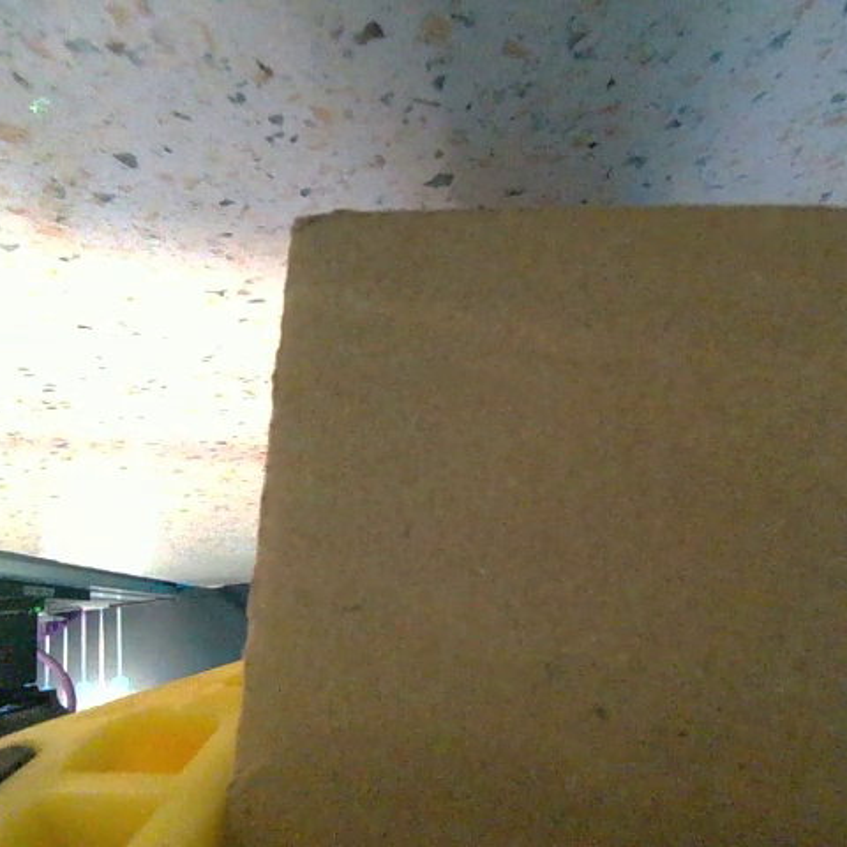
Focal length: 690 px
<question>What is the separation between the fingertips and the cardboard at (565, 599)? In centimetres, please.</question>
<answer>4.3 centimeters</answer>
